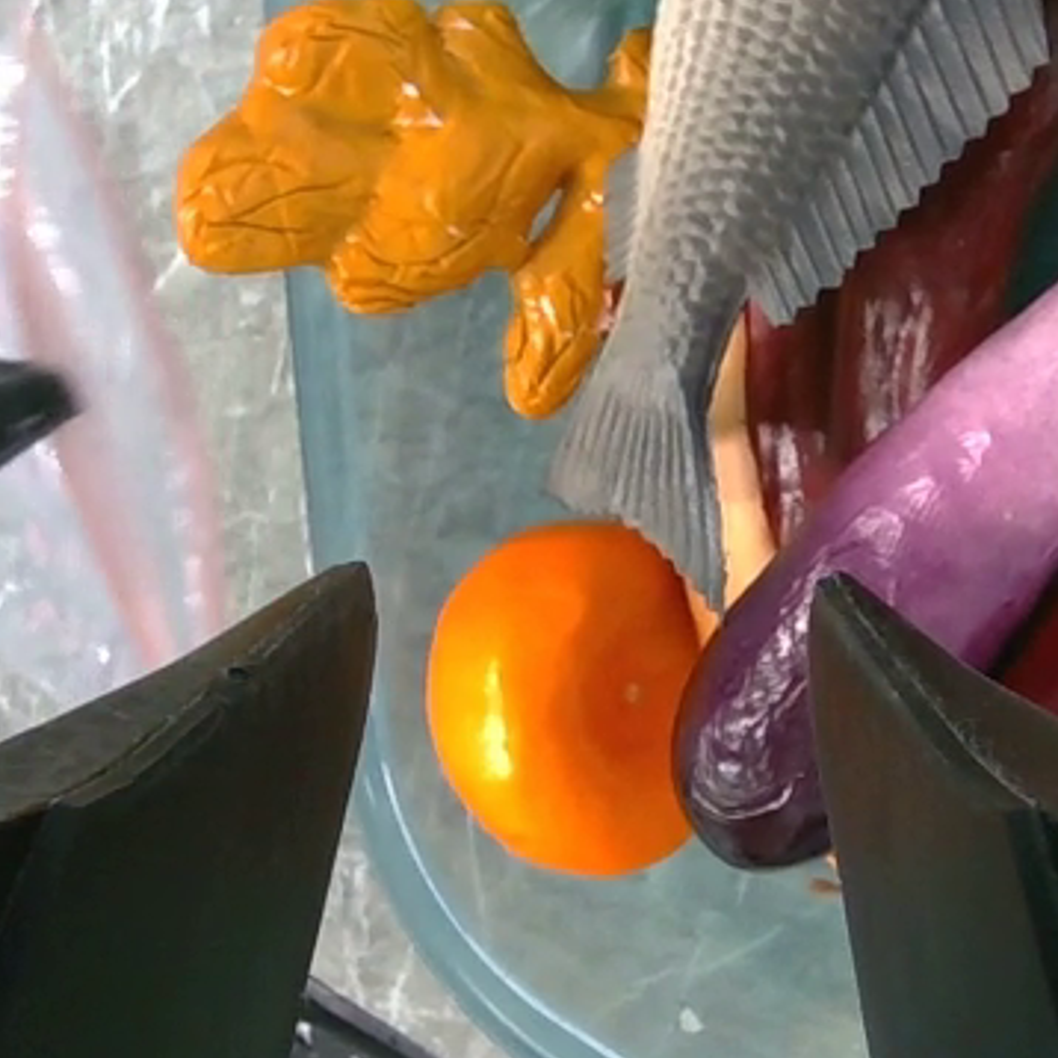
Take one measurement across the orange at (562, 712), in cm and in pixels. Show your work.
Physical span ≈ 8.0 cm
Endpoints: (562, 524), (562, 870)
Span in pixels = 870 − 524 = 346 px
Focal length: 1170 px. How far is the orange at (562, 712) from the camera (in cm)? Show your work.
Depth = focal length × physical span / span in pixels = 1170 × 8.0 / 346 = 27.1 cm
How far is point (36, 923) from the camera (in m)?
0.067
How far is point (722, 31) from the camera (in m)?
0.205
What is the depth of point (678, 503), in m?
0.224
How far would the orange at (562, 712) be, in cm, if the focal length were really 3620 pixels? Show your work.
Depth = focal length × physical span / span in pixels = 3620 × 8.0 / 346 = 83.7 cm
